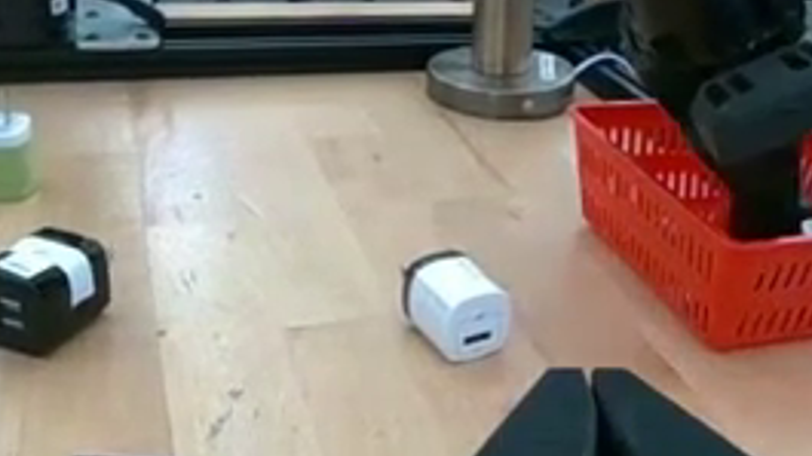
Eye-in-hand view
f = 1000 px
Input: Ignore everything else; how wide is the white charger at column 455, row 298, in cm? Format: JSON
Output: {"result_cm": 3.2}
